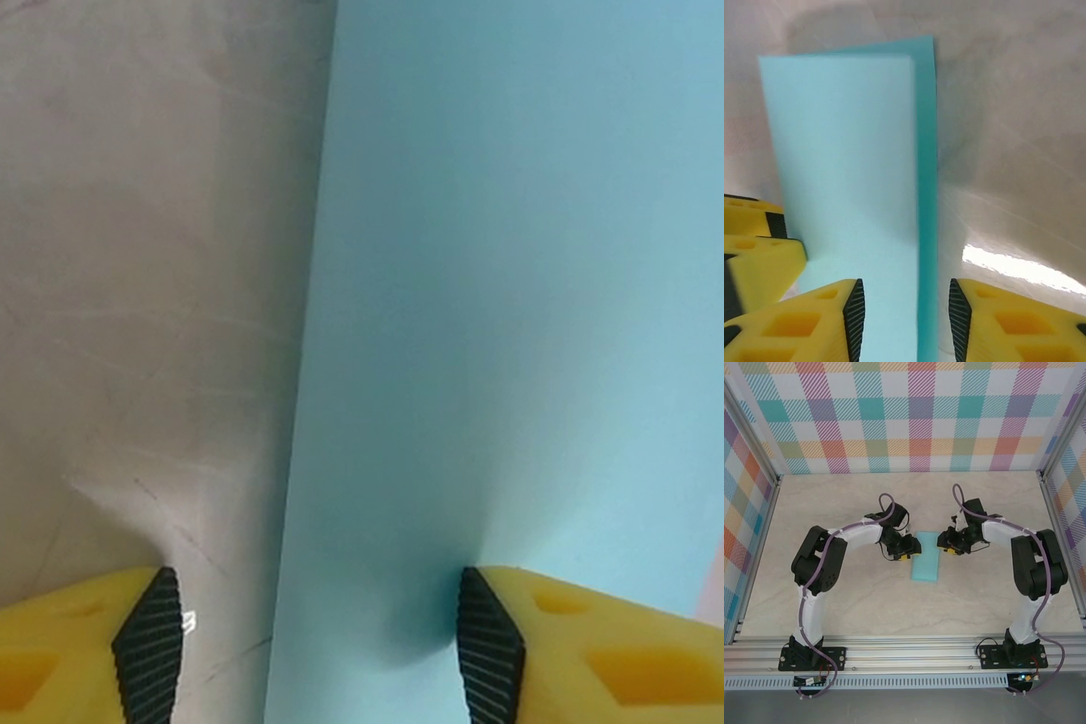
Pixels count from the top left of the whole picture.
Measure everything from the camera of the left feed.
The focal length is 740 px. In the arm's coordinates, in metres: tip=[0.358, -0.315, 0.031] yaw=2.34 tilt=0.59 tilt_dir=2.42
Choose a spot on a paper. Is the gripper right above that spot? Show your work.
Paper: at (586, 245)
Going straight down, the gripper lands at: (282, 564)
Offset right in the image ≈ 0.047 m
Offset up in the image ≈ 0.038 m
Image right, in the arm's axes = (cos(yaw), sin(yaw)) = (cos(2.34), sin(2.34)) = (-0.696, 0.718)
Image up, in the arm's axes = (-sin(yaw), cos(yaw)) = (-0.718, -0.696)
Move = offset right × image right + offset up × image up = 0.047 × (-0.696, 0.718) + 0.038 × (-0.718, -0.696) = (-0.060, 0.007) m
New position = tip + move = (0.358, -0.315) + (-0.060, 0.007) = (0.298, -0.308) m
Distance to move = √((-0.060)² + 0.007²) = 0.060 m
Lined up (within 0.02 m)? 0.060 ≥ 0.02, so no
